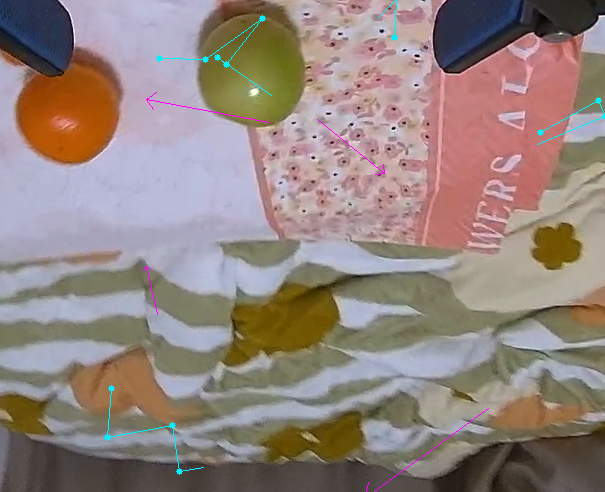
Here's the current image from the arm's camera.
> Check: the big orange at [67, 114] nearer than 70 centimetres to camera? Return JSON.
{"value": true}
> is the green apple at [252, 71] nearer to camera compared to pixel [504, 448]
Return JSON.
{"value": true}
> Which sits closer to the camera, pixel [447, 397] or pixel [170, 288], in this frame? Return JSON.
{"value": "pixel [170, 288]"}
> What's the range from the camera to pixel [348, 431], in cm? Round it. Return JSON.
{"value_cm": 113}
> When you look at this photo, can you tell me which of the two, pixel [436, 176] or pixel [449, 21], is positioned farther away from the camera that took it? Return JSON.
{"value": "pixel [436, 176]"}
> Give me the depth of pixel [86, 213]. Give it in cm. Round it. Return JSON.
{"value_cm": 40}
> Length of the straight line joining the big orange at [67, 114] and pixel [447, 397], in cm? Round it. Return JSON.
{"value_cm": 91}
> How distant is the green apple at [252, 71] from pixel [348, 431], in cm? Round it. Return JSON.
{"value_cm": 98}
